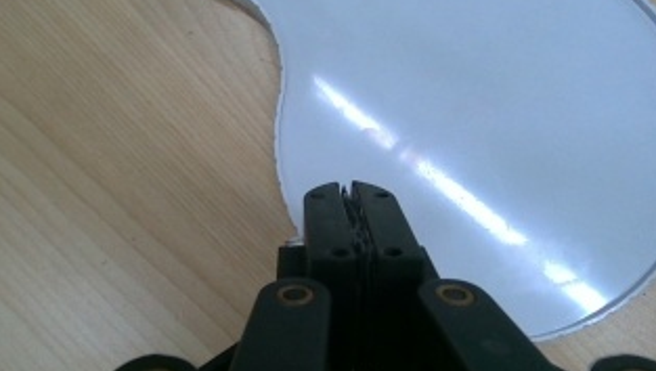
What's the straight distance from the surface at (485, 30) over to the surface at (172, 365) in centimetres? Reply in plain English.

approx 18.5 centimeters

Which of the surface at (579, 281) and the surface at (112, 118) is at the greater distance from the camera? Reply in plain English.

My answer is the surface at (112, 118).

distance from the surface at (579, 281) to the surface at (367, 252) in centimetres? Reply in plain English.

Looks like 13.0 centimeters.

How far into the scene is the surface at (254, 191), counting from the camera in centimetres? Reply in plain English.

Close to 20.6 centimeters.

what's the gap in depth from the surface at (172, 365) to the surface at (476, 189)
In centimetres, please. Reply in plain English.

Around 13.1 centimeters deeper.

